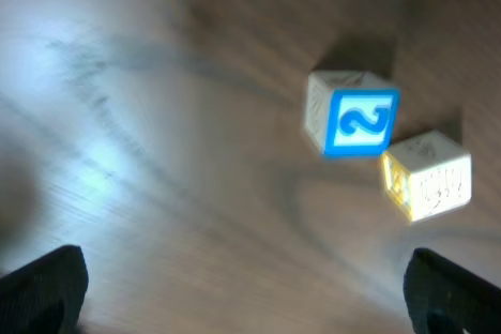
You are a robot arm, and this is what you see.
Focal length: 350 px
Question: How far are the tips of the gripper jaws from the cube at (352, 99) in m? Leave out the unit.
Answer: 0.078

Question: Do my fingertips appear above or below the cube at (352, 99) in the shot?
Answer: below

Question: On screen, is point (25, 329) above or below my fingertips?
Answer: below

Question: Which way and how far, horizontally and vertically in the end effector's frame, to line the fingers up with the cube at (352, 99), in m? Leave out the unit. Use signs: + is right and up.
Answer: [0.044, 0.027]

